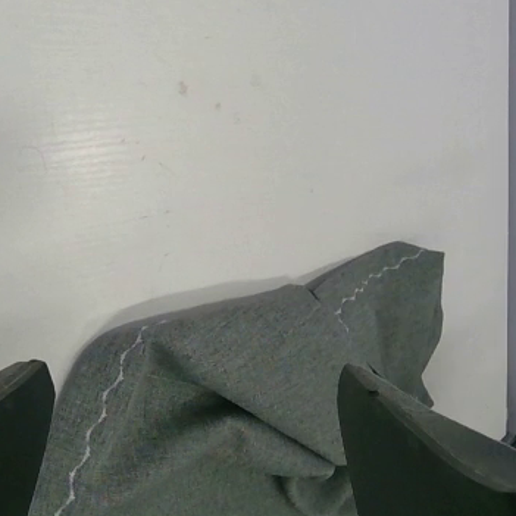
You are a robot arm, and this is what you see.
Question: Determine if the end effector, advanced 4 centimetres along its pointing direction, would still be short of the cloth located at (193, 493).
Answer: Yes

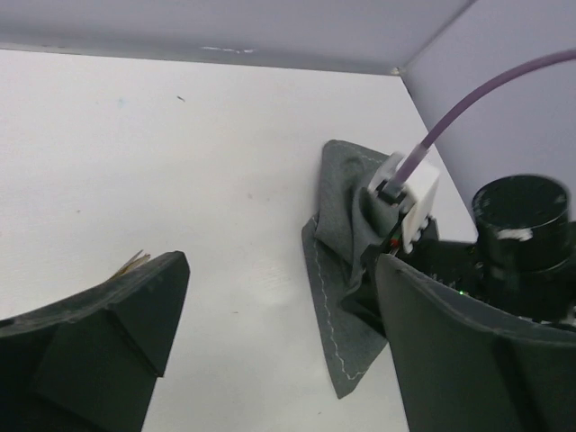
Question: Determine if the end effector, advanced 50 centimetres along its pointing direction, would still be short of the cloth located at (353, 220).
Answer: No

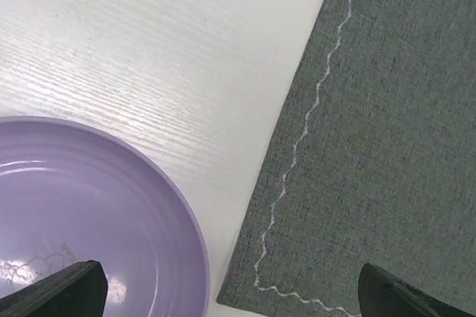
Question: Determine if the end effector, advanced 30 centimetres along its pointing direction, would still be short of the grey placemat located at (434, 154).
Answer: No

